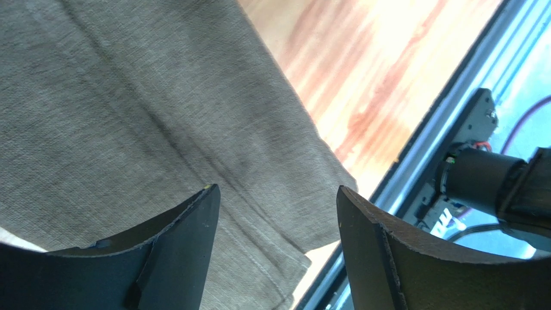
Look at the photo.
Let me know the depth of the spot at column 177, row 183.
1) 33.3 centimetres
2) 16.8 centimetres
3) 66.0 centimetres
2
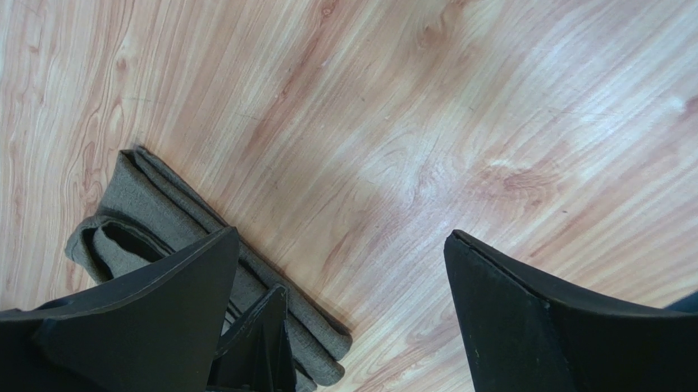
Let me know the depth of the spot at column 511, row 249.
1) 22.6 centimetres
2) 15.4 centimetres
1
